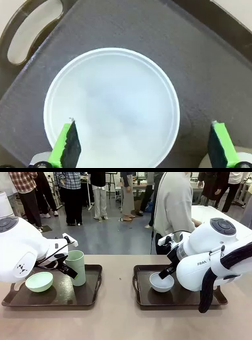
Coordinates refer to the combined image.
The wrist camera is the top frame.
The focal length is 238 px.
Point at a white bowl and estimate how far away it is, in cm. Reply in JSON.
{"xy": [114, 108], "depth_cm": 23.1}
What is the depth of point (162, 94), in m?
0.21
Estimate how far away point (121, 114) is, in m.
0.23
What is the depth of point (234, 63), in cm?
27.0
